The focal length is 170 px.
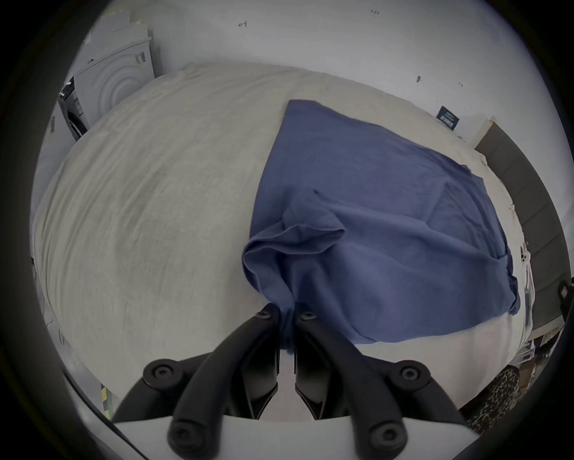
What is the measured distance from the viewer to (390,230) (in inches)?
5.98

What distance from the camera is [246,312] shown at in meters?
0.112

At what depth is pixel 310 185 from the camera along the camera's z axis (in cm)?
16.9

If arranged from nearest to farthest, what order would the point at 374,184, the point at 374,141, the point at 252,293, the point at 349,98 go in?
the point at 252,293 → the point at 374,184 → the point at 374,141 → the point at 349,98

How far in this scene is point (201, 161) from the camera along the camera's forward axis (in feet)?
0.568

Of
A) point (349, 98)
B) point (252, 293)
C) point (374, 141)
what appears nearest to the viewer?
point (252, 293)

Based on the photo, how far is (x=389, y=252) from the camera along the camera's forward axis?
0.149 meters

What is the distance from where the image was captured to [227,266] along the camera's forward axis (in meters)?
0.126

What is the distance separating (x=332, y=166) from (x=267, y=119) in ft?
0.432

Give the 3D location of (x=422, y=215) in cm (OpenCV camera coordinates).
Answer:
(17.2, -1.9, 17.1)

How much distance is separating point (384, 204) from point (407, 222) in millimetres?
34

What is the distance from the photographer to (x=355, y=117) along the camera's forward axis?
271 mm

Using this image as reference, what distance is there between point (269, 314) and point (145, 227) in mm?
147

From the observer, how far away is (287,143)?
0.198 meters

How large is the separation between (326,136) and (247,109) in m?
0.146

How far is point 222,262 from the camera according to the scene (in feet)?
0.417

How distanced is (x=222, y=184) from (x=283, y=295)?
0.121m

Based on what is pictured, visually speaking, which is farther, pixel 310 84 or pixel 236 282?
pixel 310 84

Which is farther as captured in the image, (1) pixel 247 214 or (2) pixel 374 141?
(2) pixel 374 141

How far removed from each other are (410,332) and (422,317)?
0.076 feet

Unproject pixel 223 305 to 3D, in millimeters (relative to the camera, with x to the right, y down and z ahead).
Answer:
(-47, 56, 113)

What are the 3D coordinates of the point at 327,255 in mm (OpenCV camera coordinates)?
(34, 21, 139)
